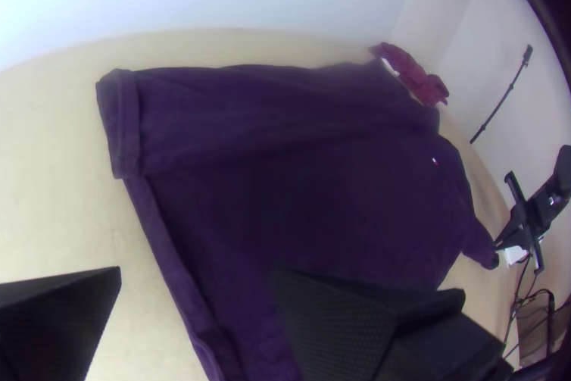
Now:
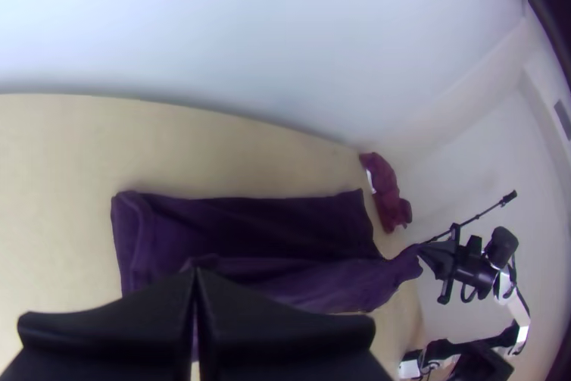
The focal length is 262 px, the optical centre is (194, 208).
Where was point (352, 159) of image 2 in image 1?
[362, 51]
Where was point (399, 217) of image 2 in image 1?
[434, 92]
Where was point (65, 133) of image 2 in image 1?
[57, 74]
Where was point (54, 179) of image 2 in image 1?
[49, 102]
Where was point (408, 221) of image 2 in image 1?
[446, 95]
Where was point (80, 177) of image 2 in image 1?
[74, 93]
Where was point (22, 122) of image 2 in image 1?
[18, 82]
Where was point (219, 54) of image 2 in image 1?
out of view
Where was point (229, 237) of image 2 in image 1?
[241, 94]
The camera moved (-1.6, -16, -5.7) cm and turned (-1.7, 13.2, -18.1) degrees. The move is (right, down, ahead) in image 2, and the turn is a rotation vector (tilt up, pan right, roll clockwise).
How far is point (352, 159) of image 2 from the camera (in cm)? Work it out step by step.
In image 1: (362, 51)
Lens distortion: too large to triangulate
Estimated depth: about 68.9 cm
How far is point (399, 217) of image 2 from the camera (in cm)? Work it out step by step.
In image 1: (434, 92)
Lens distortion: too large to triangulate
Estimated depth: about 63.0 cm
